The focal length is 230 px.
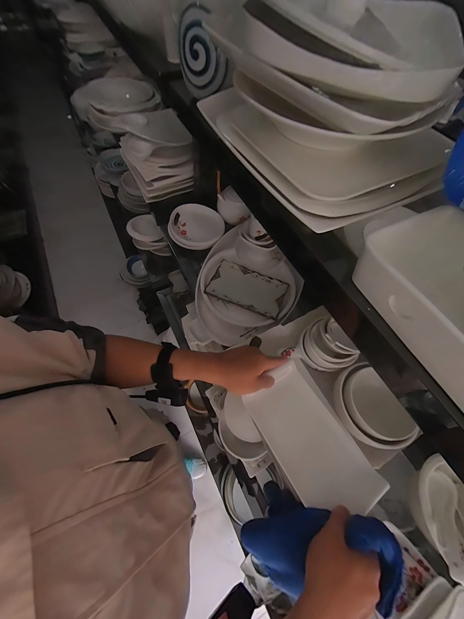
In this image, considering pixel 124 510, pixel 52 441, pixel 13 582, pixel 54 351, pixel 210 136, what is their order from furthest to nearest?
pixel 210 136 > pixel 54 351 > pixel 124 510 > pixel 52 441 > pixel 13 582

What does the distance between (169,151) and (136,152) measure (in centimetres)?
10.3

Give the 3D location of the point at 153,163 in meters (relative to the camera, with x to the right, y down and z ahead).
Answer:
(-0.258, -0.478, 0.761)

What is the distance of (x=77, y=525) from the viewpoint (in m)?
0.179

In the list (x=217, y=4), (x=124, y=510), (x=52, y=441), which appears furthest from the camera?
(x=217, y=4)

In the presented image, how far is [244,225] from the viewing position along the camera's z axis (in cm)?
64.1

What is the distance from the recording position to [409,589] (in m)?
0.374

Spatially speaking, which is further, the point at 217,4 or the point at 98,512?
the point at 217,4

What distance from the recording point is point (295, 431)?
402 mm

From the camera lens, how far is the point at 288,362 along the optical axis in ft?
1.541

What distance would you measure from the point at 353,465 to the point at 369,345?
366 millimetres

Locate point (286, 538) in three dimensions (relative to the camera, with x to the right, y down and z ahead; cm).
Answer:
(8.5, 35.7, 36.2)

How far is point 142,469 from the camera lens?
0.959 feet

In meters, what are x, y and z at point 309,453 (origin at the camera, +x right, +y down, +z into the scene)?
(0.128, 0.238, 0.385)

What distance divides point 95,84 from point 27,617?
1642 millimetres

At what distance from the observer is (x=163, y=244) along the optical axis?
108.1 cm

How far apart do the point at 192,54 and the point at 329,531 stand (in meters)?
0.731

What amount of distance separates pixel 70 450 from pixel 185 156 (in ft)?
2.840

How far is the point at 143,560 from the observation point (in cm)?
21.7

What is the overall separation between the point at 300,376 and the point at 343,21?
1.597 ft

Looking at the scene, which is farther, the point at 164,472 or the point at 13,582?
the point at 164,472

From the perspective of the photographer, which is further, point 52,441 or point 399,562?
point 399,562

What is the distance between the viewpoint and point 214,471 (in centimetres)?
215.3
